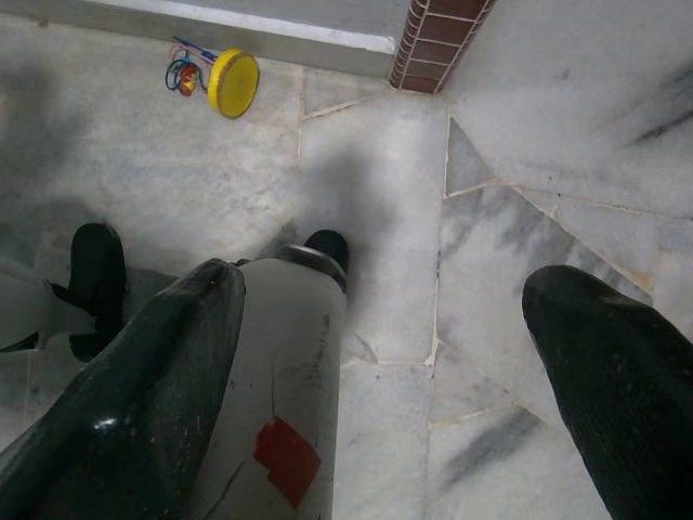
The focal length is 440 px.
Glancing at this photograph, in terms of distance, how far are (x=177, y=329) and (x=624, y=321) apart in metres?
0.07

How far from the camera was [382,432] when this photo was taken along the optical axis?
0.64 metres

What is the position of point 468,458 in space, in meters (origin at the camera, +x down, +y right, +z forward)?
(0.300, 0.182, 0.643)

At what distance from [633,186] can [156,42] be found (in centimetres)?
70.0

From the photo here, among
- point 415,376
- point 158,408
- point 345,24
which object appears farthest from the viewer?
point 415,376

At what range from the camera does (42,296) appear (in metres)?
0.46

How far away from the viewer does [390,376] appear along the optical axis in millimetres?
637

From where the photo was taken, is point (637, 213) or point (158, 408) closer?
point (158, 408)

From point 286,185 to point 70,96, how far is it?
0.33 metres

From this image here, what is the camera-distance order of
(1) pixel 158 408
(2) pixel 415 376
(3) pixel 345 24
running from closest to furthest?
(1) pixel 158 408 → (3) pixel 345 24 → (2) pixel 415 376

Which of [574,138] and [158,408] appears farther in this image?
[574,138]

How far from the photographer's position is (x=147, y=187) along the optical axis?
0.62m

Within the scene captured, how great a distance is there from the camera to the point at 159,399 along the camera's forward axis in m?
0.06

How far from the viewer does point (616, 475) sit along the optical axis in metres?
0.07

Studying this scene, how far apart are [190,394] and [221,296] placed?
0.070ft

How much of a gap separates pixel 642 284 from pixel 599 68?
1.016 feet

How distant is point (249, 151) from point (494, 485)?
1.978ft

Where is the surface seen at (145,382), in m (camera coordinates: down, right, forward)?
(0.017, -0.027, 0.060)

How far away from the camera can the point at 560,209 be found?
2.037ft

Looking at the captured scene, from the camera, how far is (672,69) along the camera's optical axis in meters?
0.61

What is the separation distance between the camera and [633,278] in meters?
0.62

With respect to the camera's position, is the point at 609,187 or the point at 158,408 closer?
the point at 158,408

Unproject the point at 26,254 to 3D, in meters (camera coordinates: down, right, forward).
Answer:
(-0.001, -0.452, 0.626)
